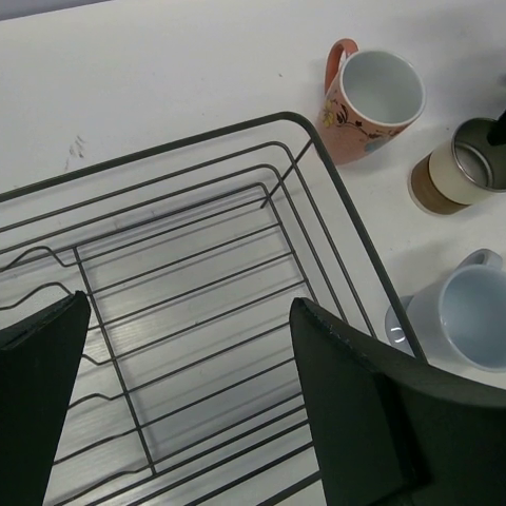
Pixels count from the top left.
Straight-line range from the fingertips to the light blue mug: fourteen inches.
The z-distance from the camera to the rack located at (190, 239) is sixteen inches.
